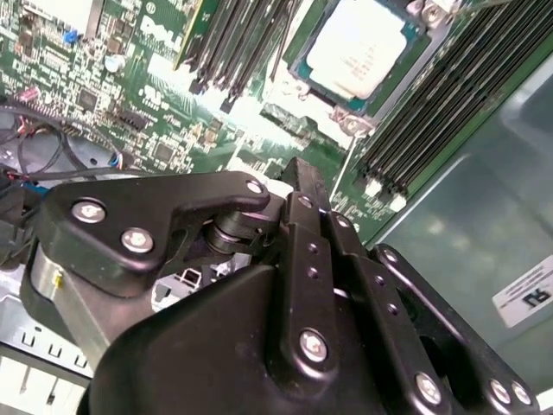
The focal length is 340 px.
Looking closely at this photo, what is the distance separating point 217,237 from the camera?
0.356 feet

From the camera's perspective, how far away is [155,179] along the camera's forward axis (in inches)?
3.63

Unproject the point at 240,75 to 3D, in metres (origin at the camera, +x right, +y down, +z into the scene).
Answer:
(-0.020, -0.077, 0.204)

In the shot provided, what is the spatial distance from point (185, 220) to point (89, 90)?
0.181 meters

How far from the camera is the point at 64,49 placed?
0.687ft

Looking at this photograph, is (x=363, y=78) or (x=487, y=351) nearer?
(x=487, y=351)

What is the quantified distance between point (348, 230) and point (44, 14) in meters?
0.209

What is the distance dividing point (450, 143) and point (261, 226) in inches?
6.30

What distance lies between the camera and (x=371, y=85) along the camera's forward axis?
194 mm

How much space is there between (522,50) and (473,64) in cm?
2.5

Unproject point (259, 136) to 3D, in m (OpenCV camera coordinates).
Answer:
(-0.010, -0.046, 0.226)

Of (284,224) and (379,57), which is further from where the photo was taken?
(379,57)

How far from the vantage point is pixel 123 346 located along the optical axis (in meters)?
0.055

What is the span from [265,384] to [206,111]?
0.623ft

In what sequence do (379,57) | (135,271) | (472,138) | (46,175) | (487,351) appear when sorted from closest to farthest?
(135,271) → (487,351) → (379,57) → (472,138) → (46,175)

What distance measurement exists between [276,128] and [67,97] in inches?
5.51

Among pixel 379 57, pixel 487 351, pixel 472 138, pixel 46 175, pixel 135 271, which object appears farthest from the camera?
pixel 46 175

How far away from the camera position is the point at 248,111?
0.714 feet

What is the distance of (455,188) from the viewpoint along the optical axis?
0.204m

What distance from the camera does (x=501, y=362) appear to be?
0.090 m

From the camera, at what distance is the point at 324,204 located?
0.135m

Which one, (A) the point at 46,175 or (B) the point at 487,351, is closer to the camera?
(B) the point at 487,351

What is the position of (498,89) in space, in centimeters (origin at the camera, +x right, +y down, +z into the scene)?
(12.8, -6.7, 19.4)
